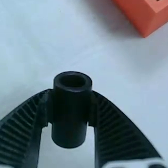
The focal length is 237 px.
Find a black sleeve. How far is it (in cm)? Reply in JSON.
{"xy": [71, 94], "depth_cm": 11.8}
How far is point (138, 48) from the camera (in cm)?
19.0
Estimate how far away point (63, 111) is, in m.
0.12
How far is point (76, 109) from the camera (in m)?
0.12
